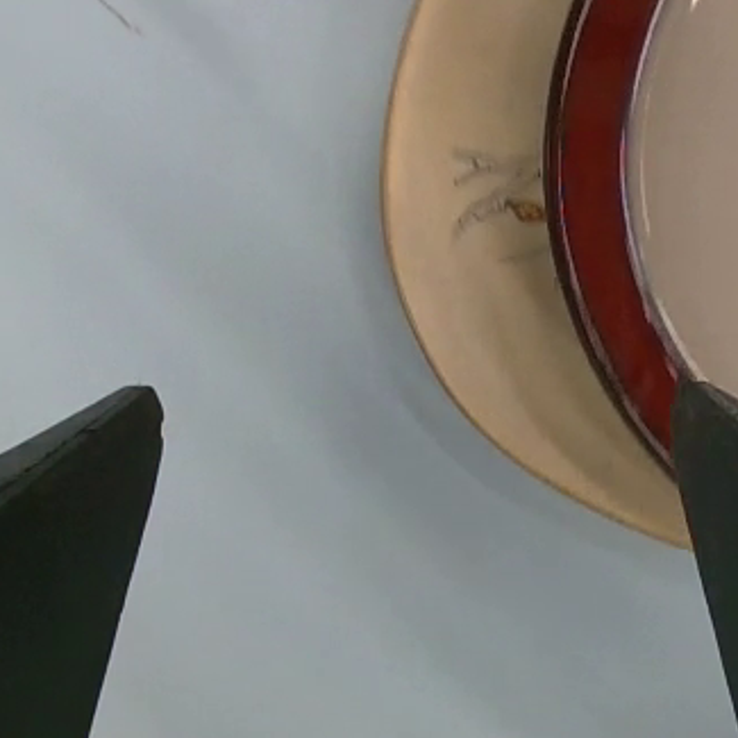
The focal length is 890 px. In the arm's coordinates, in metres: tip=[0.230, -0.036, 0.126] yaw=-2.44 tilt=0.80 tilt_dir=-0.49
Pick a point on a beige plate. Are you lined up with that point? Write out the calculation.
Beige plate: pixel (468, 248)
Going straight down, the gripper lands at: (556, 309)
Gap right in the image ≈ -0.024 m
Gap up in the image ≈ 0.018 m
Image right, in the arm's axes = (cos(yaw), sin(yaw)) = (cos(-2.44), sin(-2.44)) = (-0.764, -0.645)
Image up, in the arm's axes = (-sin(yaw), cos(yaw)) = (0.645, -0.764)
Move = gap right * image right + gap up * image up = -0.024 * (-0.764, -0.645) + 0.018 * (0.645, -0.764) = (0.030, 0.002) m
Goal = tip + move = (0.230, -0.036) + (0.030, 0.002) = (0.260, -0.034) m
Length of the move = sqrt(0.030^2 + 0.002^2) = 0.030 m
Lined up (within 0.02 m)? 0.030 >= 0.02, so no
